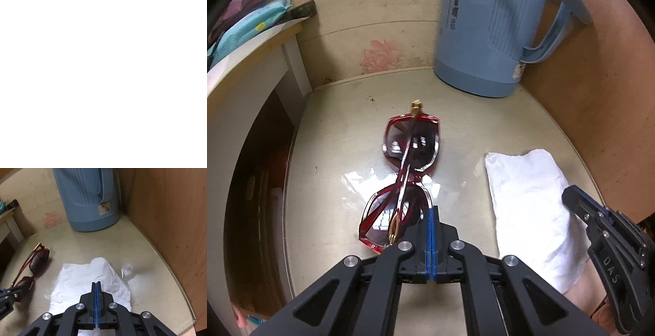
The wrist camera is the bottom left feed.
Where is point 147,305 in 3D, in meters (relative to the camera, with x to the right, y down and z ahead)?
(0.061, 0.071, 0.123)

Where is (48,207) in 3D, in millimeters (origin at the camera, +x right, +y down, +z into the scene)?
(-205, -177, 342)

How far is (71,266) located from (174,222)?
18.7 cm

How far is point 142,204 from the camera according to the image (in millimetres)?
206

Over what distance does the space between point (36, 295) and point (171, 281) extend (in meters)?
0.238

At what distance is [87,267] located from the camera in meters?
0.176

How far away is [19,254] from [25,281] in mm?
178

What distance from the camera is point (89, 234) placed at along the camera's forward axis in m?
0.271

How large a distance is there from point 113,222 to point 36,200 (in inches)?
11.98

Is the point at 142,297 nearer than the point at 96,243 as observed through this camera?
Yes

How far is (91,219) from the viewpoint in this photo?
0.818 feet

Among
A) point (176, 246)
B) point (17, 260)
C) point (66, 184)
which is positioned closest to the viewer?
point (176, 246)

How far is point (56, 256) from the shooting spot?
0.226 metres

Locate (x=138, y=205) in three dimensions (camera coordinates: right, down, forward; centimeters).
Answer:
(8.5, -11.3, 22.8)

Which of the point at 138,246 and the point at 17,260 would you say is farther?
the point at 17,260

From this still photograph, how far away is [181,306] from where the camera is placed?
107 millimetres

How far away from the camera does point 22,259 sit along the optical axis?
0.245 m

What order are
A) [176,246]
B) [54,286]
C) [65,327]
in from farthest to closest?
[54,286] → [176,246] → [65,327]

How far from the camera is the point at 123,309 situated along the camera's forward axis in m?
0.069

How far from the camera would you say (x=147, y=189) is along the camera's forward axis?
0.166 meters

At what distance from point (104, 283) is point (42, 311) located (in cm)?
11.5

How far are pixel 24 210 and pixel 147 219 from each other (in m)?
0.432
